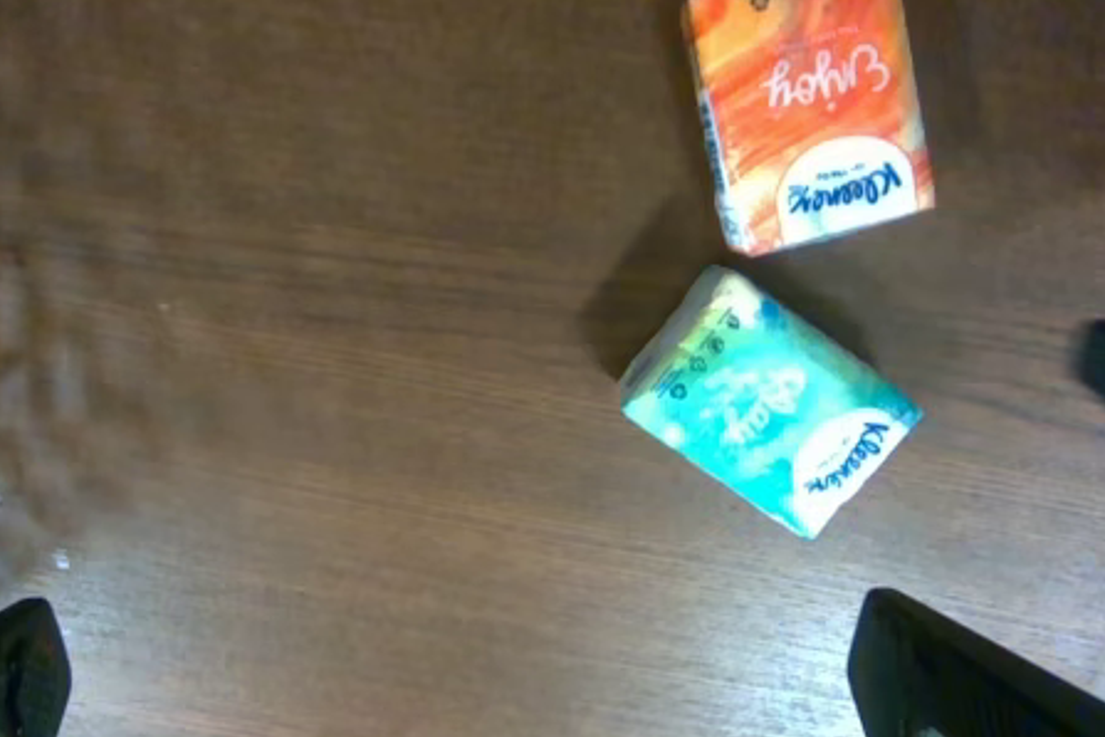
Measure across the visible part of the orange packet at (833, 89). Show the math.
True size ~ 5.4 cm
Edge pixels: (700, 113), (910, 76)
Apparent size = sqrt((910 - 700)**2 + (113 - 76)**2) = 213 px
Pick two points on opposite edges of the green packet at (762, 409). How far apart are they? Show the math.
True size ~ 5.2 cm
Edge pixels: (714, 478), (817, 333)
Apparent size = sqrt((817 - 714)**2 + (478 - 333)**2) = 178 px
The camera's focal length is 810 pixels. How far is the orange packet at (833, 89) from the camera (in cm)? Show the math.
Distance = focal length * true size / apparent size = 810 * 5.4 / 213 = 20.5 cm
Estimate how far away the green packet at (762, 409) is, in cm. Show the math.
Distance = focal length * true size / apparent size = 810 * 5.2 / 178 = 23.7 cm
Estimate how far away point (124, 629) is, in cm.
30.5
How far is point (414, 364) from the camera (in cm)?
27.1
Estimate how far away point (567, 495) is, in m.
0.28
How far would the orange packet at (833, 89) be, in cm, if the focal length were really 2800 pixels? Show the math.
Distance = focal length * true size / apparent size = 2800 * 5.4 / 213 = 71.0 cm
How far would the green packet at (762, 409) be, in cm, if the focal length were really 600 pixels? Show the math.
Distance = focal length * true size / apparent size = 600 * 5.2 / 178 = 17.5 cm
